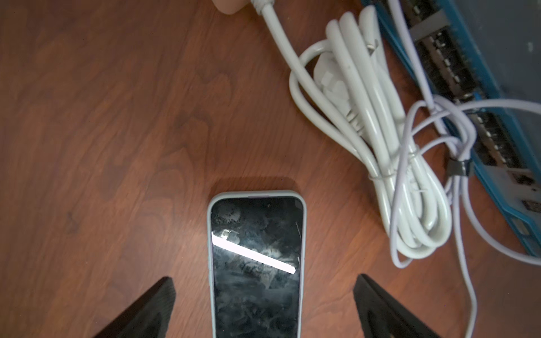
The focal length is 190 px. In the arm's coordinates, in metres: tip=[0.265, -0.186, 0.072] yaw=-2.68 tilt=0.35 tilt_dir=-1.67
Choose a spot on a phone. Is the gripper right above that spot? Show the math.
Phone: pixel (256, 222)
Going straight down, the gripper lands at: (254, 231)
Offset right in the picture ≈ 0.001 m
Offset up in the picture ≈ 0.006 m
Picture right, in the arm's axes = (cos(yaw), sin(yaw)) = (cos(-2.68), sin(-2.68)) = (-0.895, -0.445)
Picture up, in the arm's axes = (-sin(yaw), cos(yaw)) = (0.445, -0.895)
Move = offset right * picture right + offset up * picture up = 0.001 * (-0.895, -0.445) + 0.006 * (0.445, -0.895) = (0.002, -0.006) m
Goal = tip + move = (0.265, -0.186) + (0.002, -0.006) = (0.267, -0.192) m
Length of the move = sqrt(0.002^2 + (-0.006)^2) = 0.006 m
Lined up (within 0.02 m)? 0.006 < 0.02, so yes
